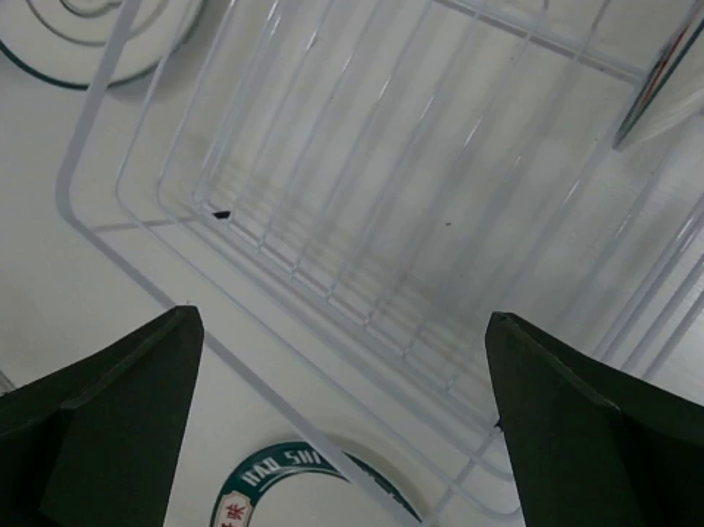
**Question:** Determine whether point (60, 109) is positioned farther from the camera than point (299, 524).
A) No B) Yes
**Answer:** B) Yes

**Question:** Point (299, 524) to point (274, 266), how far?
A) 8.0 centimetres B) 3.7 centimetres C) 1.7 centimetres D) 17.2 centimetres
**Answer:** D) 17.2 centimetres

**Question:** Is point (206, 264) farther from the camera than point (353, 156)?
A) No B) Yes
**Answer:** B) Yes

